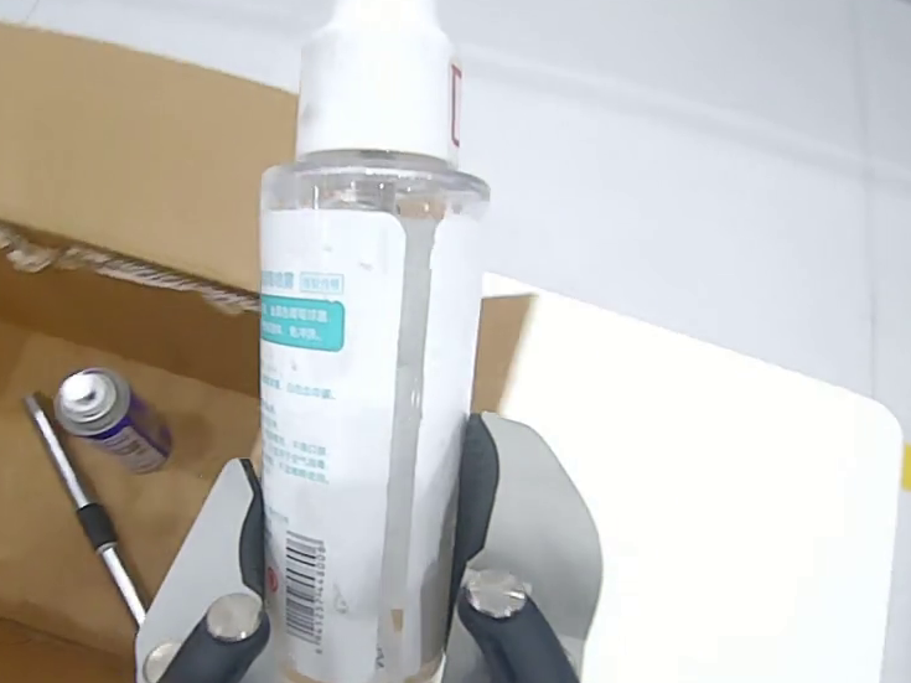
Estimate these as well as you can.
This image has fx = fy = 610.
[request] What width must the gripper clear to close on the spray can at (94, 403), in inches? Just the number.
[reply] 1.5
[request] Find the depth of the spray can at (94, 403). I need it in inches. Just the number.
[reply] 14.1
